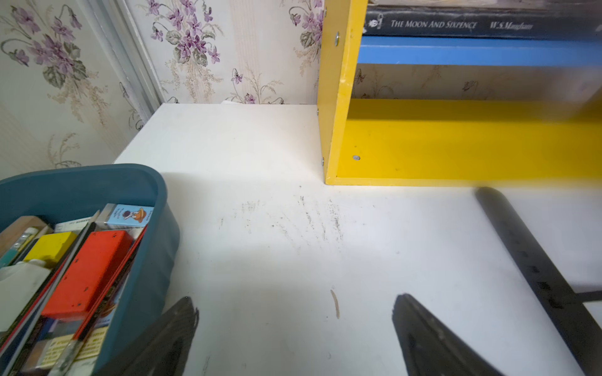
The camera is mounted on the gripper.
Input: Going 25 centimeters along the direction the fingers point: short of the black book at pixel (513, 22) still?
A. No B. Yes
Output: A
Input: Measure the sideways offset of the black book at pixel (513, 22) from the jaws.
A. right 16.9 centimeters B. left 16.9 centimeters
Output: A
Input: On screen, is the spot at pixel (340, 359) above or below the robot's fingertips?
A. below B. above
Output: A
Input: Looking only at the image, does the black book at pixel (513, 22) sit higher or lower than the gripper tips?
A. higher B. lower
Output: A
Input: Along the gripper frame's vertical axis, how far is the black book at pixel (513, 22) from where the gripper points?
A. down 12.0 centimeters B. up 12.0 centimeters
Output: B
